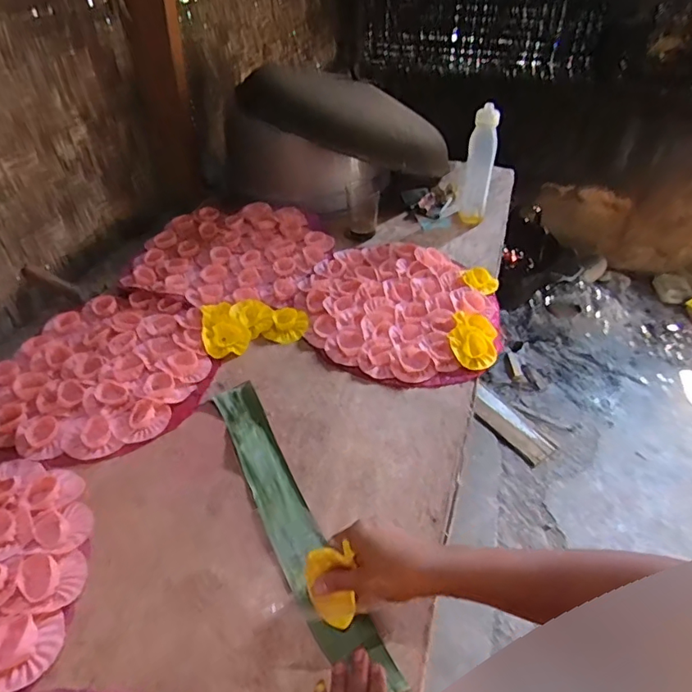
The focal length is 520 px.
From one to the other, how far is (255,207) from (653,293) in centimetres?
212.5

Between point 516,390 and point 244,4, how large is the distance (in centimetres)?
157.7

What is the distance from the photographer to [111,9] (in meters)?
0.988

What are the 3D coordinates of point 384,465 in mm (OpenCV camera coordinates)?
(49, 149, 644)

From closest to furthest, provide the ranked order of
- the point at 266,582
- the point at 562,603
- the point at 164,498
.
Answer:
the point at 562,603 < the point at 266,582 < the point at 164,498

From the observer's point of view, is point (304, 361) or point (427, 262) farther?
point (427, 262)

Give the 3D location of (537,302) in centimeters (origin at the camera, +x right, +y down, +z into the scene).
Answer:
(84.7, -19.4, 228.8)

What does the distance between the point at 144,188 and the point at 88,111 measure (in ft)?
0.721

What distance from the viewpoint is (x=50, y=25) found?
34.92 inches

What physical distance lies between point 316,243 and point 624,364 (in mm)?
1631

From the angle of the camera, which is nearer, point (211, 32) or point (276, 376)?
point (276, 376)

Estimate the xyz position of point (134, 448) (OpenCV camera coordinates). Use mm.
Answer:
(-268, 129, 655)

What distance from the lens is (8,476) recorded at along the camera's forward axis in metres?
0.611

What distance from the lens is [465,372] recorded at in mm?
754

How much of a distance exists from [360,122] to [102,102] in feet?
1.710

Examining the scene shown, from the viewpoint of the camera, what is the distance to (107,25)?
996mm

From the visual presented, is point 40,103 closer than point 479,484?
Yes

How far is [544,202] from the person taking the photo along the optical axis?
8.098 ft

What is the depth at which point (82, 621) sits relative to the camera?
50.3 centimetres

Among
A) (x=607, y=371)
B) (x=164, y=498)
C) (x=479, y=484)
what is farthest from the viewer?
(x=607, y=371)

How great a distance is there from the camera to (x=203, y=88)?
1.316 metres

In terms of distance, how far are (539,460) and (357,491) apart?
1.344 m

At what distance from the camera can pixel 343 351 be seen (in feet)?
2.578
